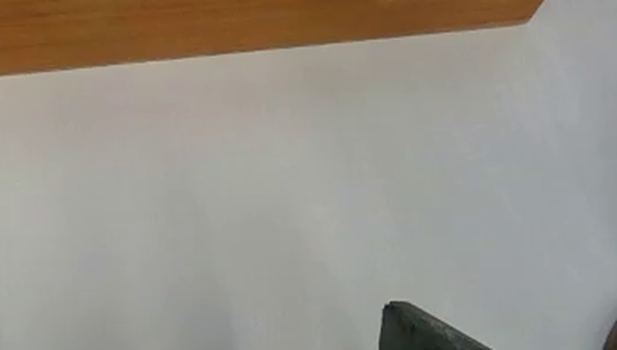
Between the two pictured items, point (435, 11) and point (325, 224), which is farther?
point (435, 11)

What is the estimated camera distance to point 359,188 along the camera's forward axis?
24.0 cm

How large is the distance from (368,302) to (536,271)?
5.1 cm

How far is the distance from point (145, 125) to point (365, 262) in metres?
0.077

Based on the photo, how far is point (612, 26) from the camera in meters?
0.299

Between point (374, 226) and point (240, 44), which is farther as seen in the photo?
point (240, 44)

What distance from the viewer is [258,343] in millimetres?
206

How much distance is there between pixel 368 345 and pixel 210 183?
0.212ft

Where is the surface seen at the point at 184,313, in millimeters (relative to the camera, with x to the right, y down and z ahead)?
(-33, 37, 206)

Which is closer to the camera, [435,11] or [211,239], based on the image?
[211,239]

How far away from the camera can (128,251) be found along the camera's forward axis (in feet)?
0.695

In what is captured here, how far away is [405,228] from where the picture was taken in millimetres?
236

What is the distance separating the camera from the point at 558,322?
9.02 inches

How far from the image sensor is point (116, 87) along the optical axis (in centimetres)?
24.1

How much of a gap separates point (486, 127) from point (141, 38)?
11.2 centimetres

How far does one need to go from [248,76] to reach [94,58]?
0.162 ft

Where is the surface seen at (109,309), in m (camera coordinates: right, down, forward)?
(-0.053, 0.036, 0.202)

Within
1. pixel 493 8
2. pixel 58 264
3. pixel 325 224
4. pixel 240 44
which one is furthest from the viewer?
pixel 493 8

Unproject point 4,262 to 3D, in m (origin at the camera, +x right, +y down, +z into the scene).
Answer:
(-0.083, 0.024, 0.202)

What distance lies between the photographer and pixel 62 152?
0.225 m

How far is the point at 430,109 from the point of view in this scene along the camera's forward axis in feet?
0.860

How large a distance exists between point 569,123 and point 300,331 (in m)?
0.118

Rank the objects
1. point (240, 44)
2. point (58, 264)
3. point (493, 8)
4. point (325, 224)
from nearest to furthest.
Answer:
point (58, 264), point (325, 224), point (240, 44), point (493, 8)
